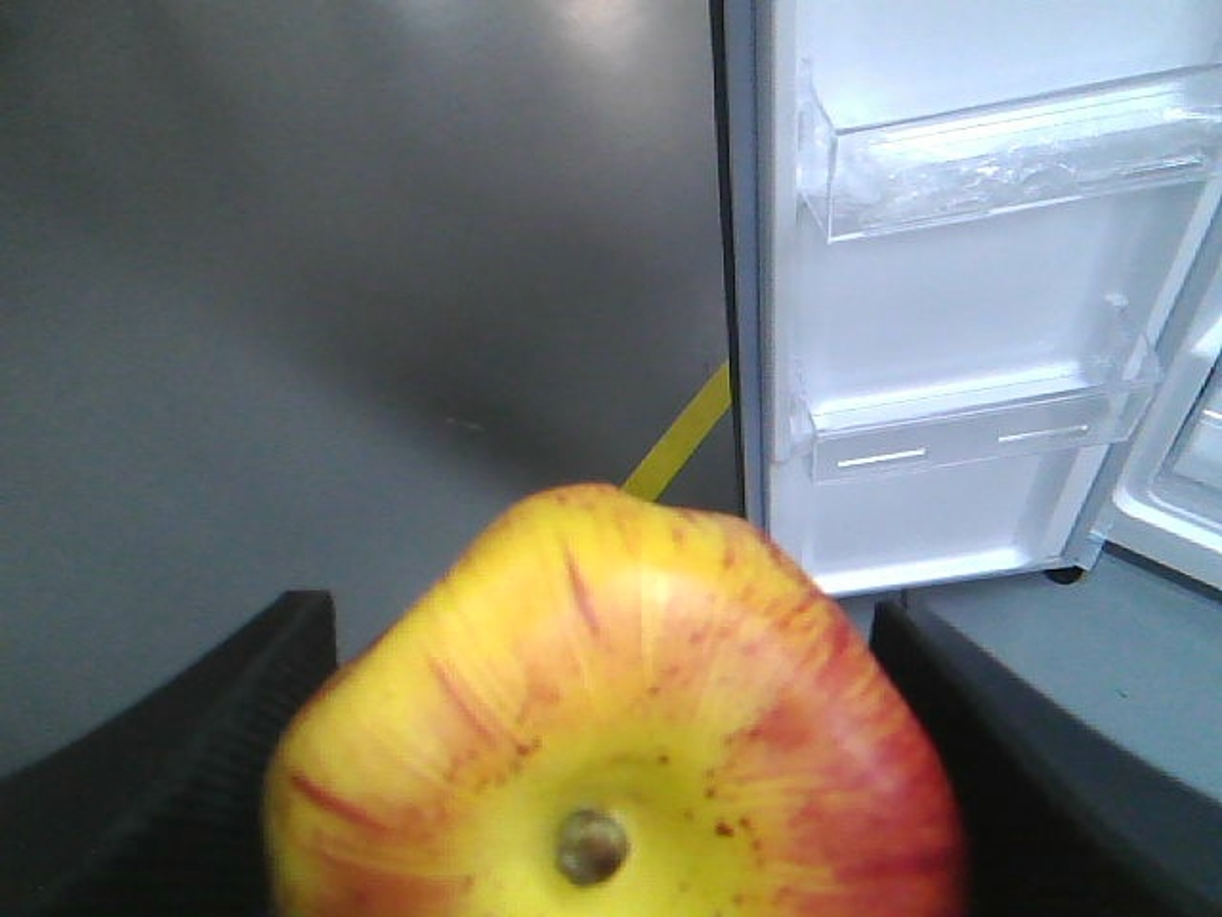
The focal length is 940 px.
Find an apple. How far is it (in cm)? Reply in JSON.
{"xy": [625, 717], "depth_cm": 8.8}
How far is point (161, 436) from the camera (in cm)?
153.6
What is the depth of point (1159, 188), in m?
0.674
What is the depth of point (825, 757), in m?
0.087
